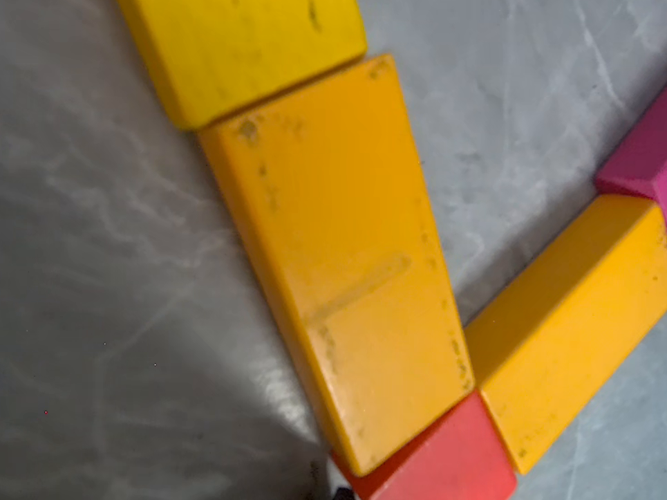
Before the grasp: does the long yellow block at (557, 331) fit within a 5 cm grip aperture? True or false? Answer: True
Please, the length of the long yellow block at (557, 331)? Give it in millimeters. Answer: About 61 mm, I think.
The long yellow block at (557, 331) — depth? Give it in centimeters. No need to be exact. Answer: The depth is 10 cm.
